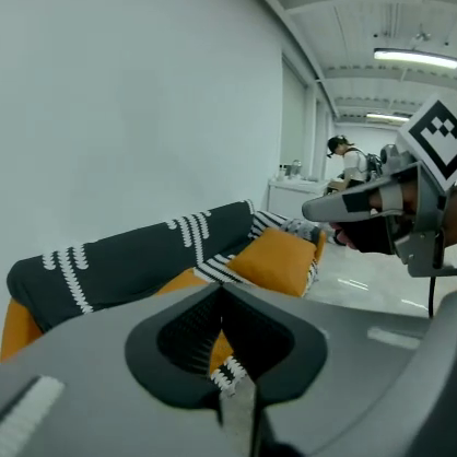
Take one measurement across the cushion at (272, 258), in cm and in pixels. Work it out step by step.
Actual size ≈ 34.8 cm
Opposite edges: (246, 248), (308, 273)
Size in the image = √((308 - 246)² + (273 - 248)²) = 67 px
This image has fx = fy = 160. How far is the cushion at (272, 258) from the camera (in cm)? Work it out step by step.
Distance from the camera = focal length × actual size / size in the image = 160 × 34.8 / 67 = 83.1 cm
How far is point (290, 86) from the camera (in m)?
2.040
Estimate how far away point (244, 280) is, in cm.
81.9
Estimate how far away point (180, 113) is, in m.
0.798
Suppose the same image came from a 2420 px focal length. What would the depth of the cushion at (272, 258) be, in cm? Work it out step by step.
Distance from the camera = focal length × actual size / size in the image = 2420 × 34.8 / 67 = 1257.0 cm
